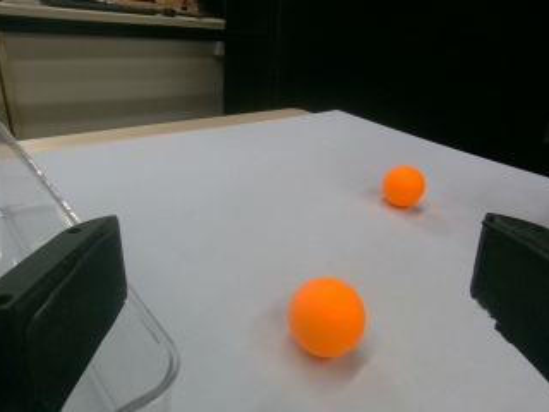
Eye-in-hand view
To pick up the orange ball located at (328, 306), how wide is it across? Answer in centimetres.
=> roughly 3.7 centimetres
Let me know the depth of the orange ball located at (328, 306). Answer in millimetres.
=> Roughly 181 millimetres.
